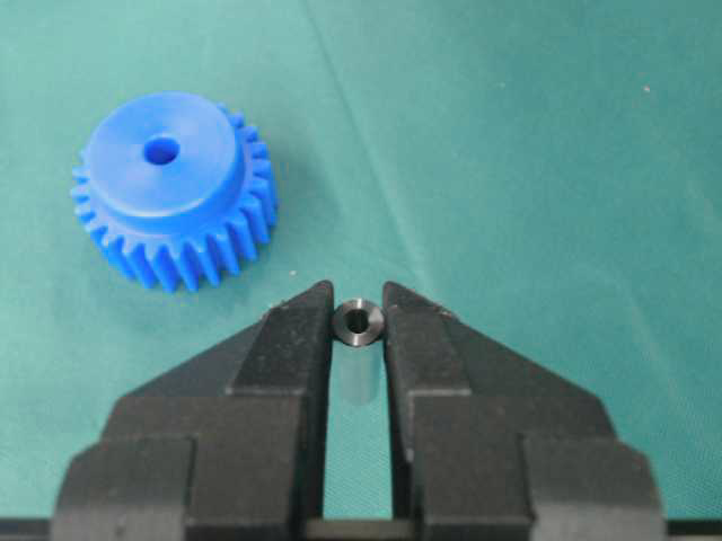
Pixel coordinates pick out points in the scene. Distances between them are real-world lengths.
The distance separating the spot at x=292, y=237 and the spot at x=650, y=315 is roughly 15.0 centimeters.
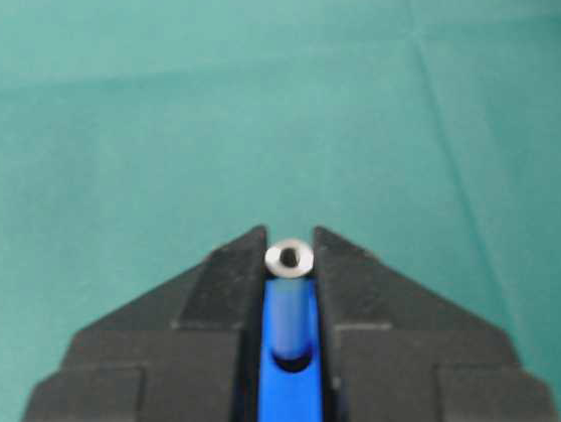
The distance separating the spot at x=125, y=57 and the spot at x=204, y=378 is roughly 26.4 centimeters.
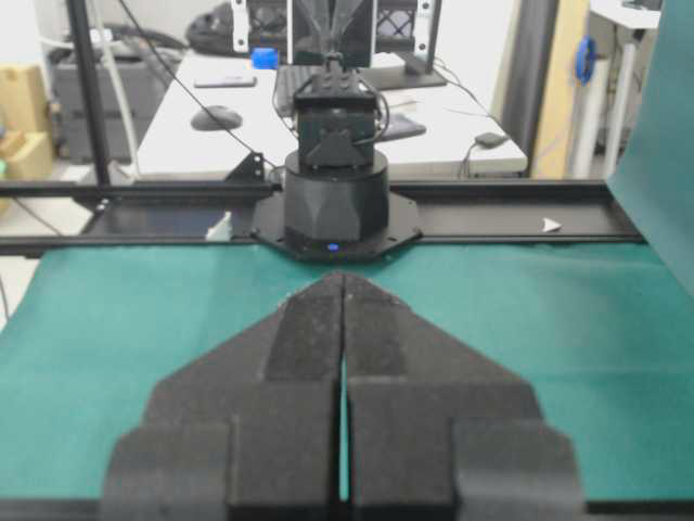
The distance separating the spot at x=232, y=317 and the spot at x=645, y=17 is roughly 187.2 centimeters.
